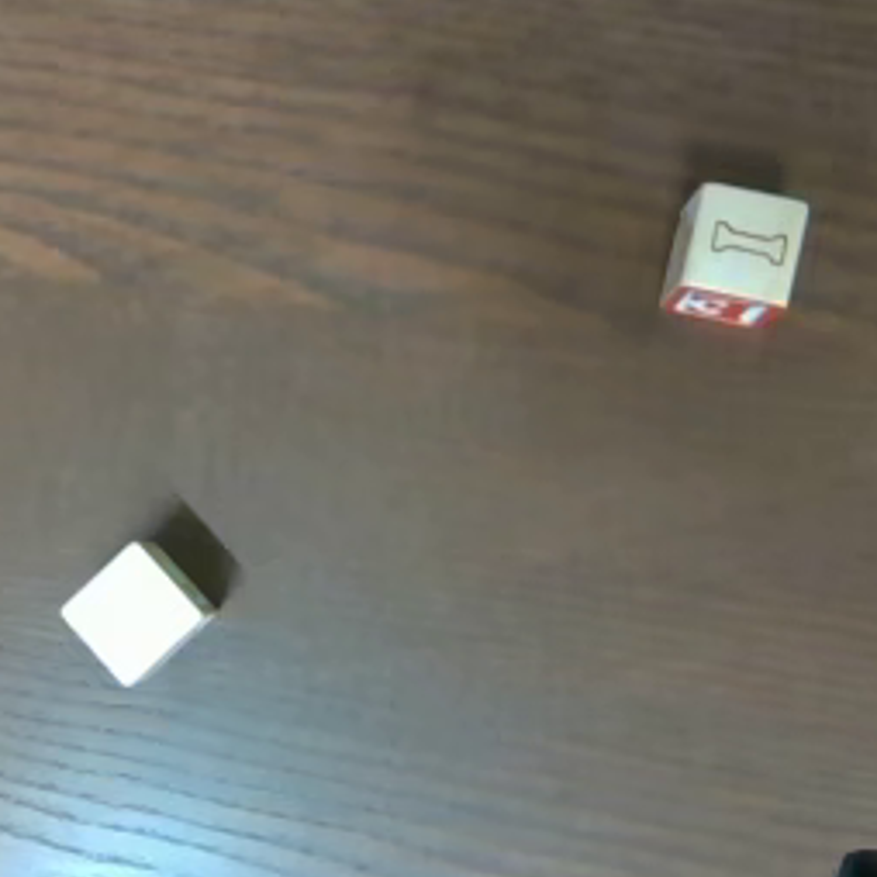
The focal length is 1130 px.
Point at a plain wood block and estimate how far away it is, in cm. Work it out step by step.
Location: (136, 609)
Edges: (95, 650), (179, 574)
Span in the image = √((179 − 95)² + (650 − 574)²) = 113 px
True span ≈ 3.3 cm
Distance = focal length × true span / span in the image = 1130 × 3.3 / 113 = 33.0 cm
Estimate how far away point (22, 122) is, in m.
0.363
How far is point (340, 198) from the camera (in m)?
0.351
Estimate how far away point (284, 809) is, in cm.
34.1
